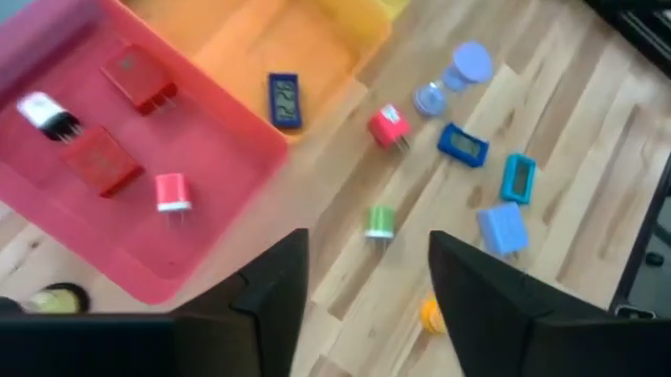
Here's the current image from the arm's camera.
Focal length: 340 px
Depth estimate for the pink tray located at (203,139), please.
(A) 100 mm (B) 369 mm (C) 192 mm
B
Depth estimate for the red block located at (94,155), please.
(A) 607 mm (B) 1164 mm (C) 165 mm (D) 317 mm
D
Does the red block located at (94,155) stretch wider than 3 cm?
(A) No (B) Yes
B
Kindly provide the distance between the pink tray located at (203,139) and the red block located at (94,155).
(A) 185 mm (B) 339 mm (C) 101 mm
C
